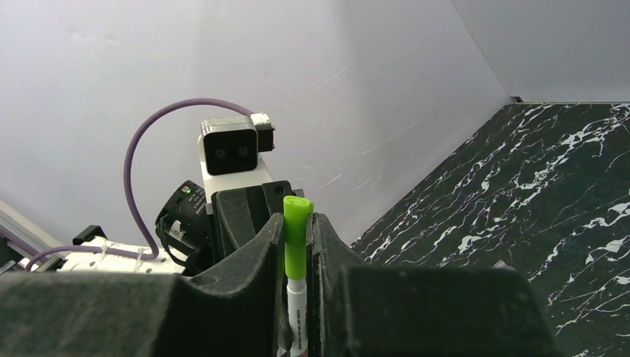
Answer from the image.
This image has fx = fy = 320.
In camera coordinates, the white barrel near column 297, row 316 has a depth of 0.16 m.
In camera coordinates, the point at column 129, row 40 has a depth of 0.64 m.
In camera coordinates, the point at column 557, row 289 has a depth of 0.38 m.
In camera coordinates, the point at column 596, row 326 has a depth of 0.33 m.
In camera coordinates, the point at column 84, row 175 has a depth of 0.68 m.
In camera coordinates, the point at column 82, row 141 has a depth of 0.67 m.
